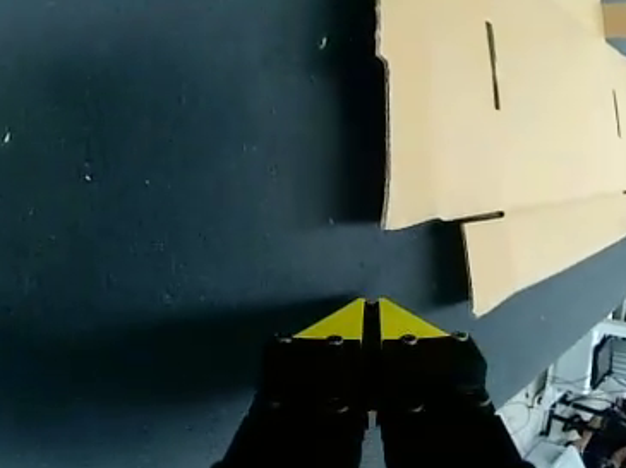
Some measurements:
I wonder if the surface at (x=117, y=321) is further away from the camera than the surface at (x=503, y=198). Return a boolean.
false
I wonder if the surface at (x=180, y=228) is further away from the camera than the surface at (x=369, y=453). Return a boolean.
false
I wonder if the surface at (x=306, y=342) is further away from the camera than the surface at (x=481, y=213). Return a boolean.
false
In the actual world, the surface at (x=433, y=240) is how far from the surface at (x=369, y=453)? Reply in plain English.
Estimated: 9.3 cm.
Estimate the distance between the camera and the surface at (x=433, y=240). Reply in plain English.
Its depth is about 13.0 cm.
